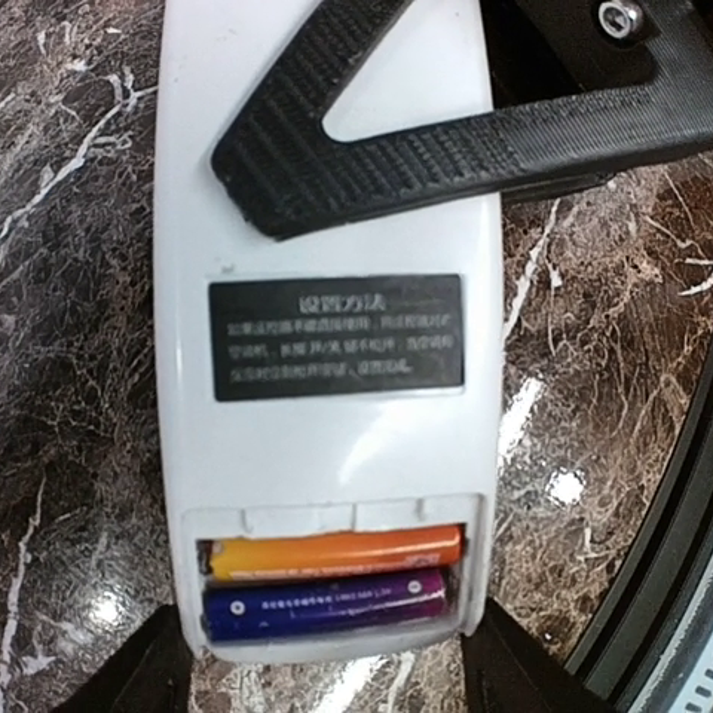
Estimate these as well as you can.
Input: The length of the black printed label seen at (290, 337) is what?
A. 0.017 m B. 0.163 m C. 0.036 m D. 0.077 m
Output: C
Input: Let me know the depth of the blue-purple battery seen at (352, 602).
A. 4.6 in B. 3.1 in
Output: B
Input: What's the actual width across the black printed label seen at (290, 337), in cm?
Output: 1.6 cm
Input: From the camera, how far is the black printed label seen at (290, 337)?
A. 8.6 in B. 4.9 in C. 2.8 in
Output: C
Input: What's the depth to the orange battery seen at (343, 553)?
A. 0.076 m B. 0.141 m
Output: A
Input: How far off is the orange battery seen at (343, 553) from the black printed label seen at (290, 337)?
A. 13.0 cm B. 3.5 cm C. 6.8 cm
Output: B
